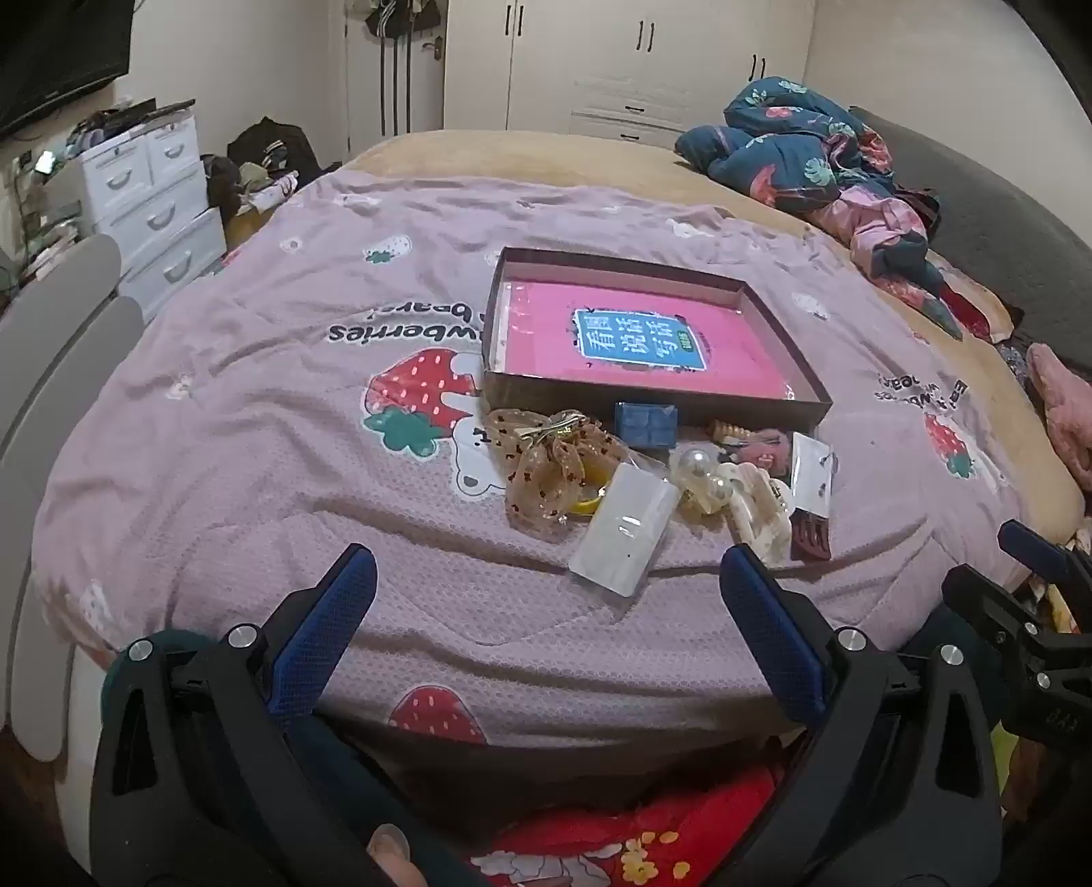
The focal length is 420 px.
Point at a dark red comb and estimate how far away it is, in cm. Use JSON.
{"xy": [813, 543], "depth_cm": 24.5}
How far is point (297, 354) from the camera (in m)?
0.330
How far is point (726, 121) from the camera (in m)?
1.143
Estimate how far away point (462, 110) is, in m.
2.004
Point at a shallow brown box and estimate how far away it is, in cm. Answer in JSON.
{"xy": [656, 400], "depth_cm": 29.7}
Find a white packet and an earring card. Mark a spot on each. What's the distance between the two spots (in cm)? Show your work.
White packet: pixel (625, 533), depth ≈ 22.8 cm
Earring card: pixel (813, 471), depth ≈ 27.3 cm
Difference in the image plane ≈ 16.2 cm
Depth difference = 27.3 - 22.8 = 4.5 cm
Total distance = sqrt(difference in the image plane^2 + depth difference^2) = sqrt(16.2^2 + 4.5^2) = 16.8 cm
